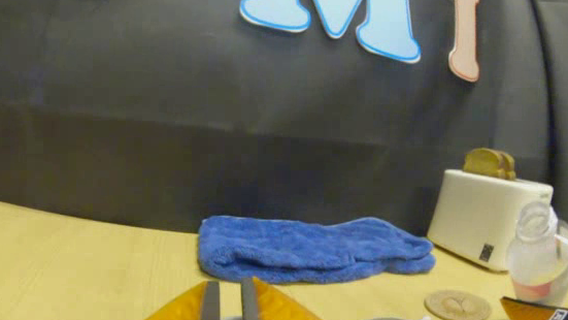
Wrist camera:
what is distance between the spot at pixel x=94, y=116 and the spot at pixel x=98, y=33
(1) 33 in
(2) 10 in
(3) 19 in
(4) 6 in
4
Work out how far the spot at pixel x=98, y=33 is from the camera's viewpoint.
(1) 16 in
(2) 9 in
1
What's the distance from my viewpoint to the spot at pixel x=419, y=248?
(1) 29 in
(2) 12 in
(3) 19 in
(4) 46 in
3
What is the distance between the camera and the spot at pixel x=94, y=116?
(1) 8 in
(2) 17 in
2
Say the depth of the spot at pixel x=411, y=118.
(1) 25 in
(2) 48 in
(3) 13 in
1
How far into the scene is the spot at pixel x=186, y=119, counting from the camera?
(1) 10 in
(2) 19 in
2
